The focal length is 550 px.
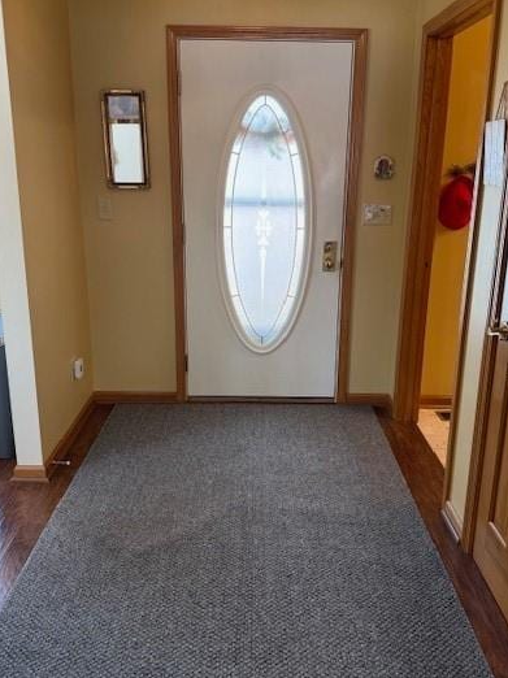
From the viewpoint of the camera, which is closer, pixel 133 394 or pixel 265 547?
pixel 265 547

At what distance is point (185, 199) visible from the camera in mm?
3080

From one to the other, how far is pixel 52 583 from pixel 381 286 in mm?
2231

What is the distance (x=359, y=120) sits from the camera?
2936mm

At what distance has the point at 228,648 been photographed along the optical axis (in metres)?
1.75

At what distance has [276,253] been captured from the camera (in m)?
3.16

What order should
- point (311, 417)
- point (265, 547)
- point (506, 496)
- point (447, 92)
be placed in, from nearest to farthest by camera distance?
1. point (506, 496)
2. point (265, 547)
3. point (447, 92)
4. point (311, 417)

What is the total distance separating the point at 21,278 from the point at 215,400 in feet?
4.78

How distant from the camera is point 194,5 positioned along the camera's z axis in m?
2.78

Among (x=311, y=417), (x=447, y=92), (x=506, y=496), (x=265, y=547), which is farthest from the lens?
(x=311, y=417)

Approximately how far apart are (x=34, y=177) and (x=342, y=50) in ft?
5.65

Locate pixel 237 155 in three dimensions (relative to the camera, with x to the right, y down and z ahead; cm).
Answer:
(-9, -103, 302)

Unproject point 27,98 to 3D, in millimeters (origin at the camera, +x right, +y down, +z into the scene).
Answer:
(-971, -1036, 2328)

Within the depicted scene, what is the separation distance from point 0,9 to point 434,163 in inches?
82.7

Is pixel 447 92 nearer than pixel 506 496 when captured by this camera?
No

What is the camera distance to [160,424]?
318 cm

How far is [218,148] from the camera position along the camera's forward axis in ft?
9.84

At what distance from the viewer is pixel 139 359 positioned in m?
3.38

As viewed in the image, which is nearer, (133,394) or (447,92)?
(447,92)

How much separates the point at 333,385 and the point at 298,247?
35.0 inches

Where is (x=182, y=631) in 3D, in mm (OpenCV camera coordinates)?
(-228, 934, 1817)

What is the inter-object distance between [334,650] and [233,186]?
2.28 meters

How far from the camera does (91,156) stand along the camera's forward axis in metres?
3.02
